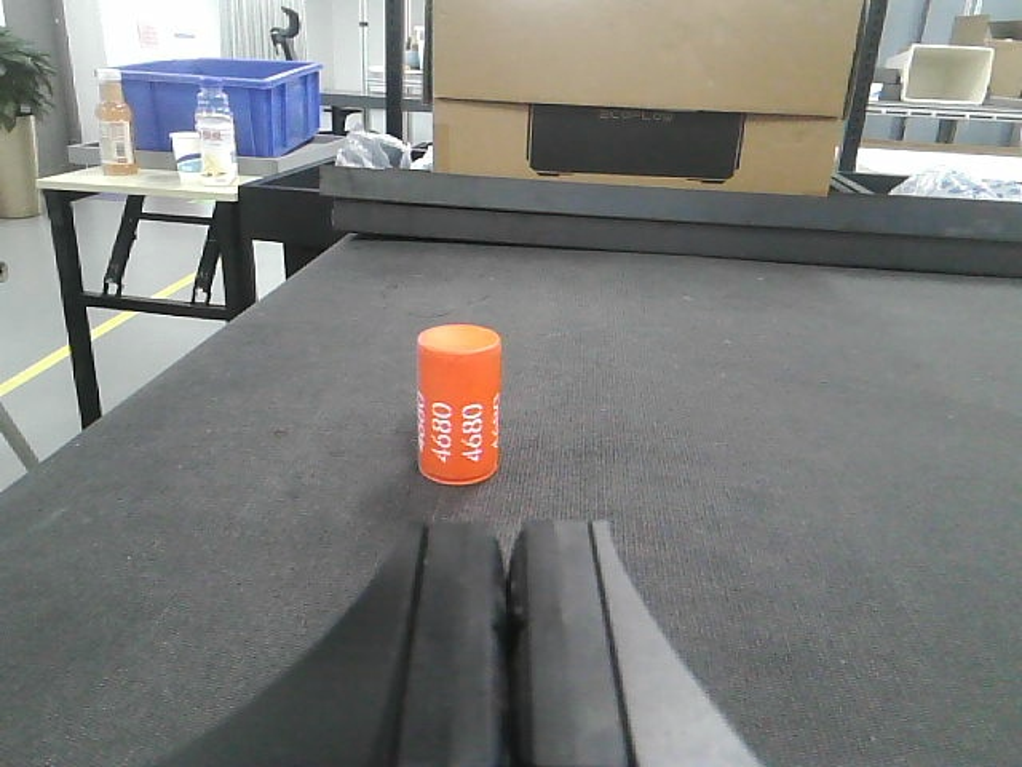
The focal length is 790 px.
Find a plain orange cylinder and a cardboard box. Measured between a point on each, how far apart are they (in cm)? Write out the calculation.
Plain orange cylinder: at (459, 355), depth ≈ 40.8 cm
Cardboard box: at (783, 155), depth ≈ 89.9 cm
Offset across the image ≈ 41.2 cm
Depth offset = 89.9 - 40.8 = 49.1 cm
Total distance = √(offset across the image² + depth offset²) = √(41.2² + 49.1²) = 64.1 cm
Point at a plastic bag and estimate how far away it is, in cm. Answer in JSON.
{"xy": [363, 151], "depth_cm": 143.1}
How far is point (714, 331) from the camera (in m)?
0.69
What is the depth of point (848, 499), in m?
0.44
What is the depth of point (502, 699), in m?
0.08
